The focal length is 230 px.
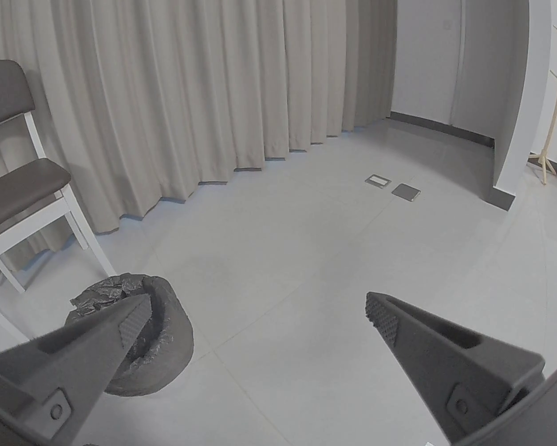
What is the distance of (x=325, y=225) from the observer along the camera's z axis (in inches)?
37.13

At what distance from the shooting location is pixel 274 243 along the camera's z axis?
870 mm

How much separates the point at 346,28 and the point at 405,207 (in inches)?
51.37

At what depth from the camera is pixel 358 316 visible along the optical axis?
2.084ft

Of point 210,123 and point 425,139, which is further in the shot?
point 425,139

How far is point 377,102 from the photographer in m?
1.962

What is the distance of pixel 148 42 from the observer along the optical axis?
1.975 feet

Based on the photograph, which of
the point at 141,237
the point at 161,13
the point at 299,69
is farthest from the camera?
the point at 299,69

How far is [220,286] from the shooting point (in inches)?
28.33

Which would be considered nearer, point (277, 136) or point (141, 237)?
point (141, 237)

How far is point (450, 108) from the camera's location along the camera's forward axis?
5.796 feet

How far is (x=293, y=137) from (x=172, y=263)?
42.21 inches

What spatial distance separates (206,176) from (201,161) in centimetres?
9.0

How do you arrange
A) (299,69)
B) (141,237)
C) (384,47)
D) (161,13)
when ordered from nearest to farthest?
(161,13), (141,237), (299,69), (384,47)

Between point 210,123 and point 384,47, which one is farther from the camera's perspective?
point 384,47

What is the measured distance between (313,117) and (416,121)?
1.406 m

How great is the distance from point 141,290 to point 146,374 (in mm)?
176

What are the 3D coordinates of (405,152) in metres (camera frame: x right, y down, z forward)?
(0.944, -0.482, 1.518)

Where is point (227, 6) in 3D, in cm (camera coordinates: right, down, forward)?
(-20.9, -94.3, 71.6)

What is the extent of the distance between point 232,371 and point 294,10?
1591mm

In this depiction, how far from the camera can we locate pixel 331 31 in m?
1.180

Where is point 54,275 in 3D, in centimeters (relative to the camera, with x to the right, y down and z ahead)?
(-88.4, 25.3, 67.0)

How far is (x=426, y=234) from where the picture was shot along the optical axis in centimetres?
86.9
